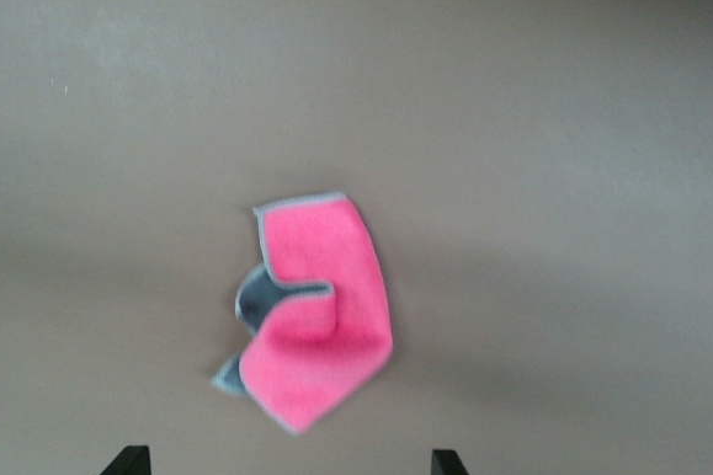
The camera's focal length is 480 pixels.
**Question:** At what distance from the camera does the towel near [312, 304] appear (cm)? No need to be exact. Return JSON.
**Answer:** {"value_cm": 41}

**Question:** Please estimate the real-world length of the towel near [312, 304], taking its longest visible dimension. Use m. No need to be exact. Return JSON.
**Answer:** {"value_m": 0.22}

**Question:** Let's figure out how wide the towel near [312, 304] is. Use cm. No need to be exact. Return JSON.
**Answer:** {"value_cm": 14}

